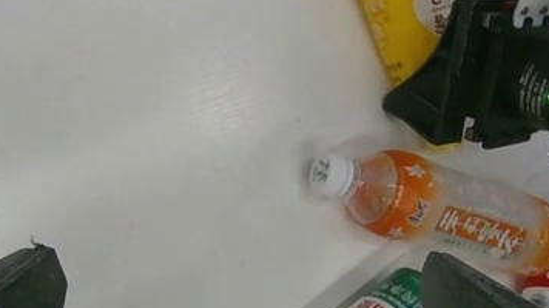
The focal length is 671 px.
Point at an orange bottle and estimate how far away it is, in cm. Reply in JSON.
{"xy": [447, 210], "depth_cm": 46.9}
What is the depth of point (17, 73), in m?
0.403
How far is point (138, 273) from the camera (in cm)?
42.2
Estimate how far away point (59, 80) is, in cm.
41.4
